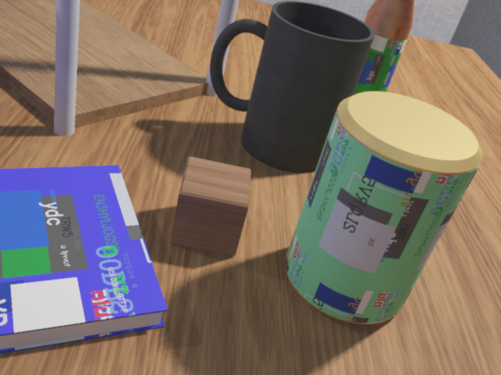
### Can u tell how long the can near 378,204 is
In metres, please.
0.126 meters or so.

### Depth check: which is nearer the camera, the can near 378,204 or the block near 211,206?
That's the can.

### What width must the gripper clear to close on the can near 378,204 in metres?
roughly 0.070 meters

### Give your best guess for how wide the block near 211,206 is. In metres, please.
0.039 meters wide.

